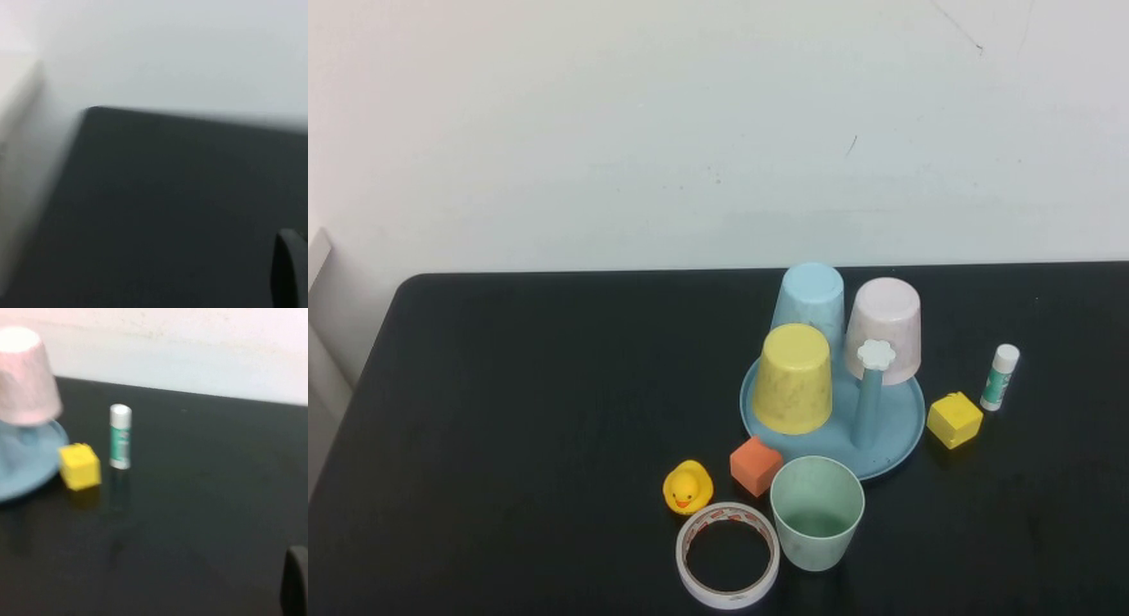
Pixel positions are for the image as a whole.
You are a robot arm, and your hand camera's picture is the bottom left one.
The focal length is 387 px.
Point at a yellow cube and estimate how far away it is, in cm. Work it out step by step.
Pixel: (79, 466)
Edge pixels: (78, 442), (81, 490)
Size in pixels = √((81 - 78)² + (490 - 442)²) = 48 px
True size ≈ 4.8 cm
Depth = focal length × true size / size in pixels = 387 × 4.8 / 48 = 38.7 cm
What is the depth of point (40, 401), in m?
0.367
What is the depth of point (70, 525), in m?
0.351
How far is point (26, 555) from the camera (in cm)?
32.4
